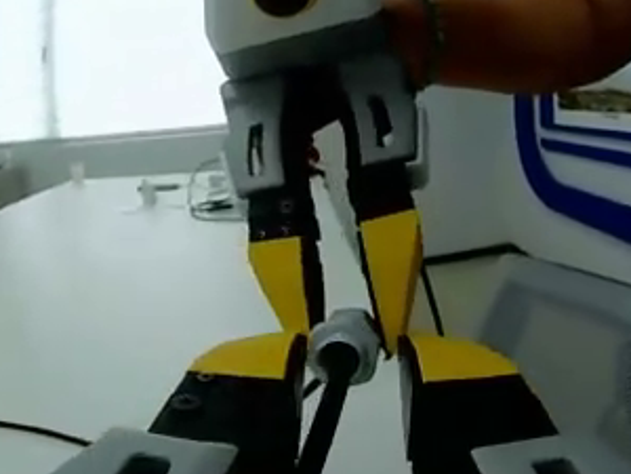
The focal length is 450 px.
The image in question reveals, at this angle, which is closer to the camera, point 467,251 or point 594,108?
point 594,108

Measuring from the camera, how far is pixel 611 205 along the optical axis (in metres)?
1.59

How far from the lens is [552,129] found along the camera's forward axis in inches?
77.36

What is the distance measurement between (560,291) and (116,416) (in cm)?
42.0

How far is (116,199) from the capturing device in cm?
148.9

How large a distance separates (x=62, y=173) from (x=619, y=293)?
9.703 ft

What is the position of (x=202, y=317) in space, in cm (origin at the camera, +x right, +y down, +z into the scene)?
(-16.1, 12.0, 62.7)

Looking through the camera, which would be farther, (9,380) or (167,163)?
(167,163)

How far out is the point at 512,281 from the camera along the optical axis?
1.086 feet

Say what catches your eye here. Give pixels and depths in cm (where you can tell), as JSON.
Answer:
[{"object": "gland", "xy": [343, 350], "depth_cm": 12.2}, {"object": "cable", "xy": [312, 447]}]

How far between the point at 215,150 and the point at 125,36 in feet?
2.99

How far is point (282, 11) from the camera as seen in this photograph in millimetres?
156

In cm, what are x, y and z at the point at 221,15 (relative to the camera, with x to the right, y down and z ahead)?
(-3.8, -8.4, 15.6)

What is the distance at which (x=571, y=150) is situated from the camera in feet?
6.01

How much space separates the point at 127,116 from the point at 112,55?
0.39 m

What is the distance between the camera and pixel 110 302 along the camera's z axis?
67.2cm

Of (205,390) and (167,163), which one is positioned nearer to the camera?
(205,390)

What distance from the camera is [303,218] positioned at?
17.0 centimetres
